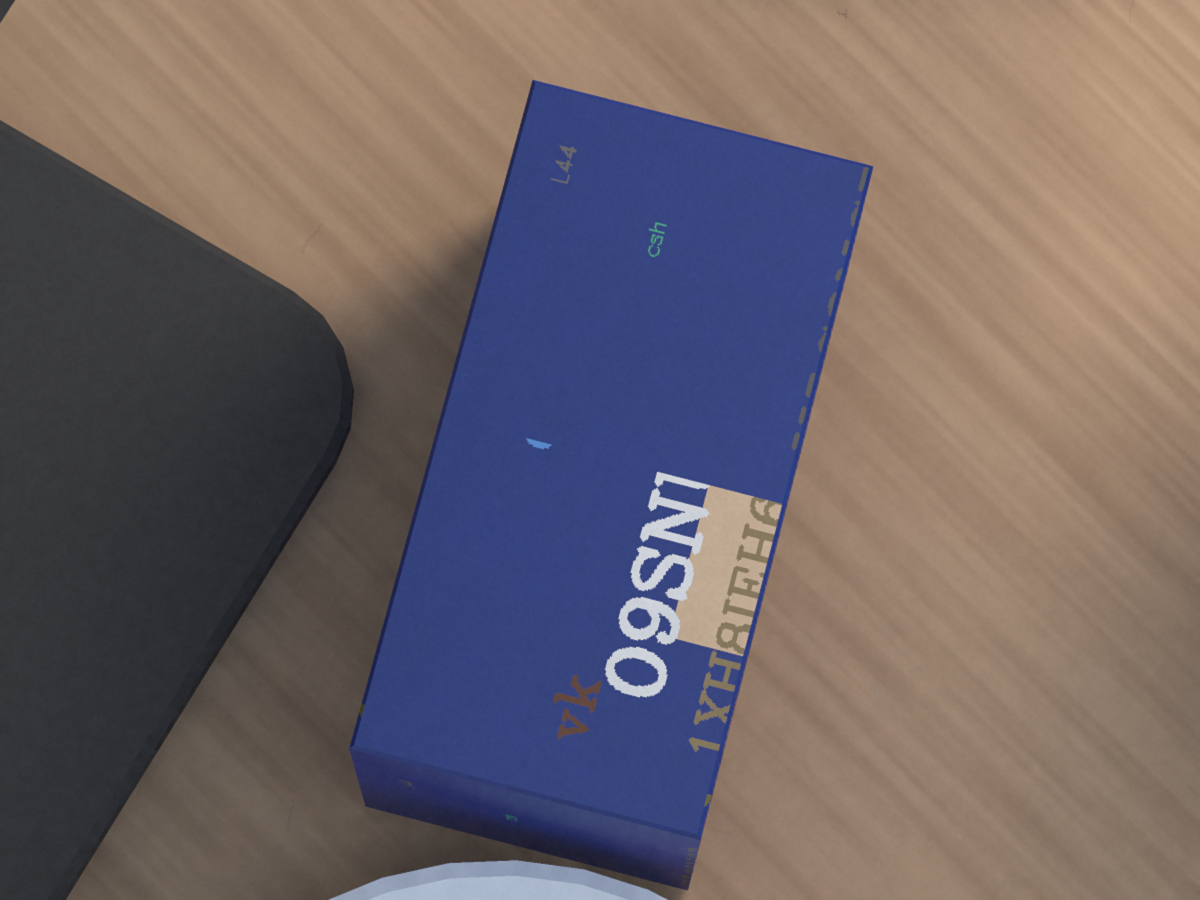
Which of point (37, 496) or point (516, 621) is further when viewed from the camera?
point (37, 496)

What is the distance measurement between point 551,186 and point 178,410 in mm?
108

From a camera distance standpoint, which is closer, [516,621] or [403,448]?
[516,621]

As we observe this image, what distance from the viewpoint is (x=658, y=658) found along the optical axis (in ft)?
2.959

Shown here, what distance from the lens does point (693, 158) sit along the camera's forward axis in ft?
3.025

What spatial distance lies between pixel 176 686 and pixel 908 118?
0.194 meters

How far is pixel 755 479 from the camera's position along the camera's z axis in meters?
0.909

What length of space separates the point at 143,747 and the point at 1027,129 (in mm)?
225

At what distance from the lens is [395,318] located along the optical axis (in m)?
0.999

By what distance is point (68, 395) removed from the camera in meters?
0.985

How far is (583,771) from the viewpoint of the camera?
0.897 metres

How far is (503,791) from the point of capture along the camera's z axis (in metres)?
0.901

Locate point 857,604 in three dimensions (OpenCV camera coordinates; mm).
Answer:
(53, 32, 987)

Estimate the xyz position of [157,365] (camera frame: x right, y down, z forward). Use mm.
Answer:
(-91, -17, 986)

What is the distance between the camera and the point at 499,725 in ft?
2.949

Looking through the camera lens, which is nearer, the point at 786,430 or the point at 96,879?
the point at 786,430

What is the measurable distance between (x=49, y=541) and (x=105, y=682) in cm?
3.1

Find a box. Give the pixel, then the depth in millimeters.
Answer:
[607, 484], 909 millimeters
